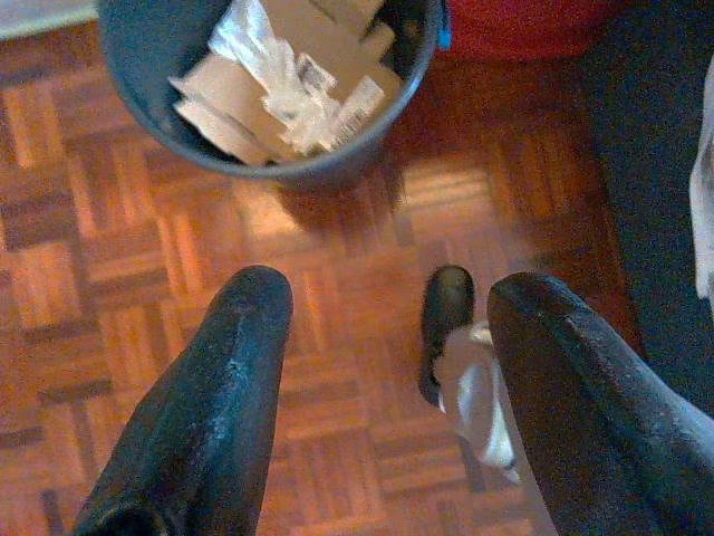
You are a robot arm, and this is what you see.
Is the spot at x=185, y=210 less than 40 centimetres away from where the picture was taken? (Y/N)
N
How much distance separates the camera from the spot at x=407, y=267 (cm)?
64.4 centimetres from the camera.
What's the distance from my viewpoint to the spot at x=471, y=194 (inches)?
It's 25.1 inches away.
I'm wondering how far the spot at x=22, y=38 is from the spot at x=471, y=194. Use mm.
The distance is about 707 millimetres.
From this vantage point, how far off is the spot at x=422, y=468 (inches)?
Close to 25.1 inches.
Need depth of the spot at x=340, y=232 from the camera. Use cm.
Around 65.1 centimetres.
